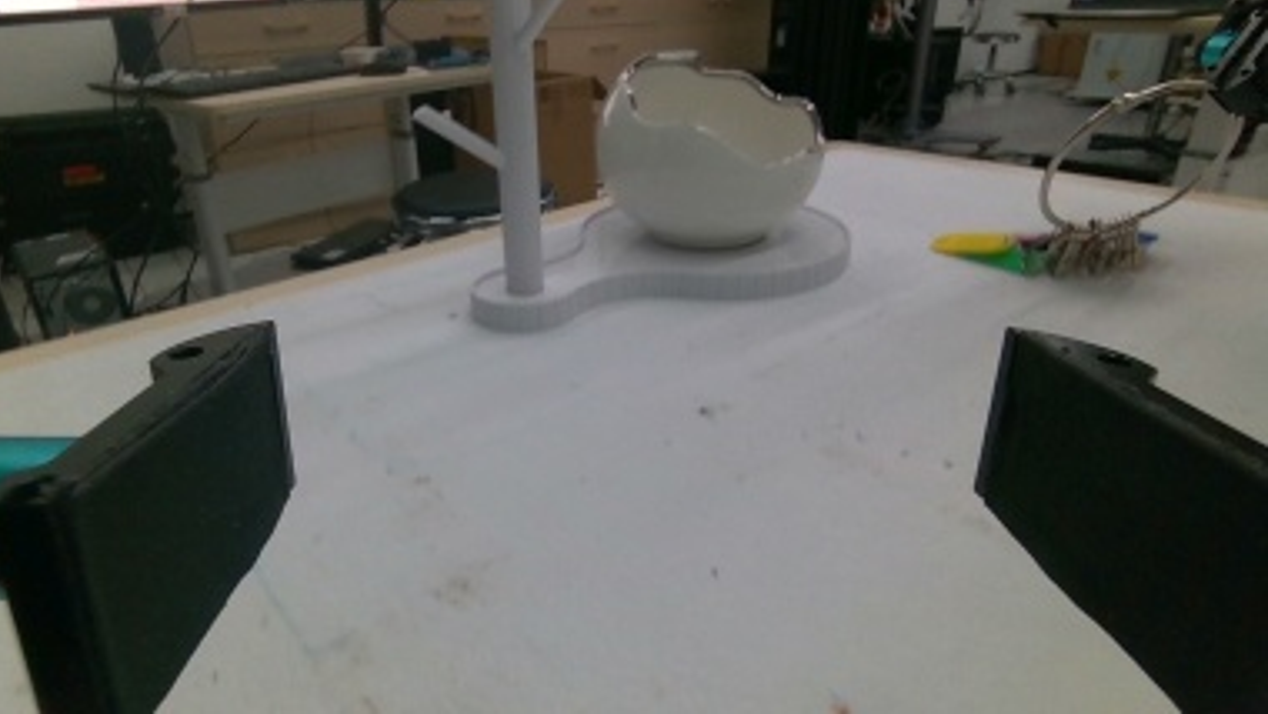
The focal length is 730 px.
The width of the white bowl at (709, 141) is 12.7 cm.
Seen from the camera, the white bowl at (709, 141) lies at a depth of 38.5 cm.
